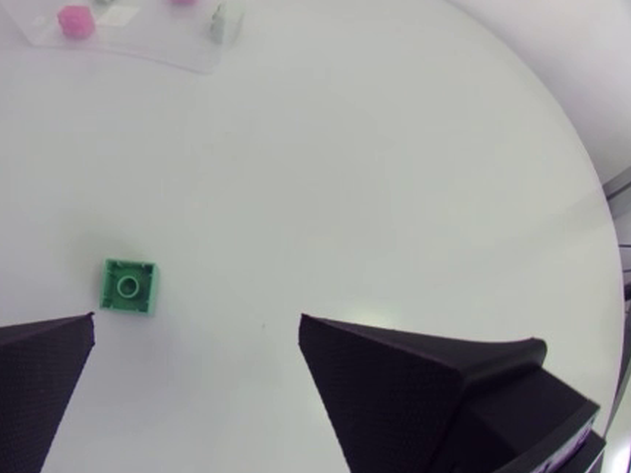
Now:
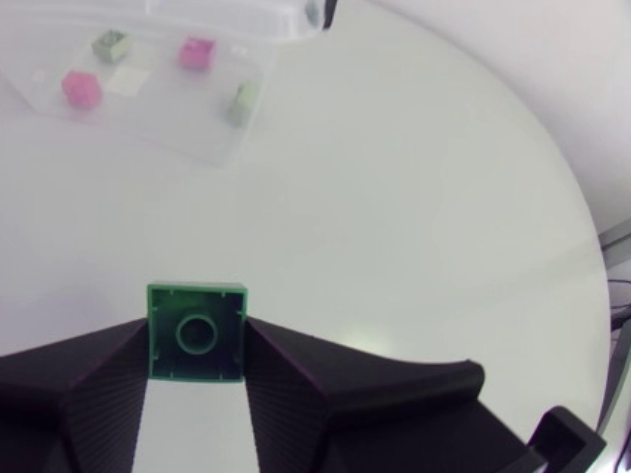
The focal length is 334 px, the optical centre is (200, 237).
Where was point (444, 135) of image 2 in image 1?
[427, 62]
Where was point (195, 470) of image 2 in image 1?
[172, 378]
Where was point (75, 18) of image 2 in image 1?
out of view
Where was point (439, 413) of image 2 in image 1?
on the gripper
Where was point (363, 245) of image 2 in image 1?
[349, 141]
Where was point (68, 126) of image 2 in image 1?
[61, 55]
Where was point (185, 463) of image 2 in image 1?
[160, 368]
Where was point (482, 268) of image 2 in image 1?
[480, 180]
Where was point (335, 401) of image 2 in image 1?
on the gripper
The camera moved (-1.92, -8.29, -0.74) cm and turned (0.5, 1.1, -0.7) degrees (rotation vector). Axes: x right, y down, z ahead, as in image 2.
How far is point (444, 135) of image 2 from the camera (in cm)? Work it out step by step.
Match in image 1: (427, 62)
Lens distortion: too large to triangulate
Estimated depth ≈ 30.4 cm
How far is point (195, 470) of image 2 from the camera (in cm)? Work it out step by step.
Match in image 1: (172, 378)
Lens distortion: too large to triangulate
Estimated depth ≈ 20.5 cm
